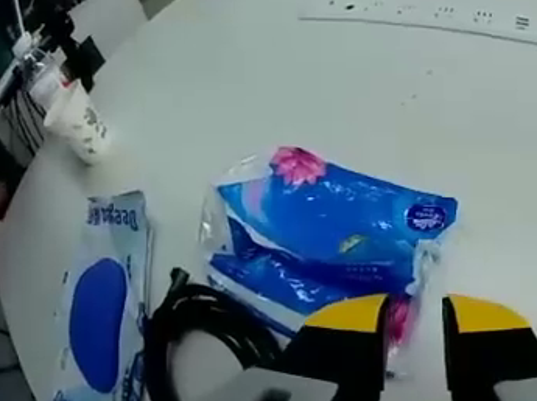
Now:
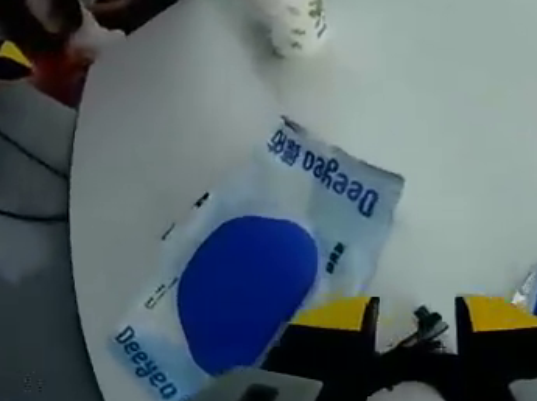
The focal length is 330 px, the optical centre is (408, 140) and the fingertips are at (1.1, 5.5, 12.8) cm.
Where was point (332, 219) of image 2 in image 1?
[122, 243]
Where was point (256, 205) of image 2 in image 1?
[88, 261]
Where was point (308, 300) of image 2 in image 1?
[126, 303]
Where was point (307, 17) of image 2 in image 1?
[88, 127]
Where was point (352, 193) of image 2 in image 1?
[125, 219]
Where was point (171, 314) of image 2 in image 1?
[73, 365]
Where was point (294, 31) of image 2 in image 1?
[85, 141]
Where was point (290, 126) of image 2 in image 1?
[93, 201]
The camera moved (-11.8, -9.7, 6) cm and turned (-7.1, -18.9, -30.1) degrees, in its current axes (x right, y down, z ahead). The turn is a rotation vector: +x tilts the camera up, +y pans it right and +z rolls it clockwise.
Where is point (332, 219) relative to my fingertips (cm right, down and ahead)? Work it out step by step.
Match in image 1: (122, 243)
Lens distortion: too large to triangulate
Depth by eye ≈ 18.2 cm
Right of the camera ≈ -4.4 cm
Down from the camera ≈ 4.6 cm
Offset = (right, down, depth) − fingertips = (-4.4, 4.6, 18.2) − (1.1, 5.5, 12.8) = (-5.5, -0.9, 5.4) cm
Would closing now pinch that exact spot? no
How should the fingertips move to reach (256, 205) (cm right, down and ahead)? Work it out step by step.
Match in image 1: (88, 261)
Lens distortion: too large to triangulate
Depth by eye ≈ 19.2 cm
Right of the camera ≈ -9.7 cm
Down from the camera ≈ 4.2 cm
Offset = (right, down, depth) − fingertips = (-9.7, 4.2, 19.2) − (1.1, 5.5, 12.8) = (-10.8, -1.3, 6.4) cm
Would closing now pinch that exact spot? no
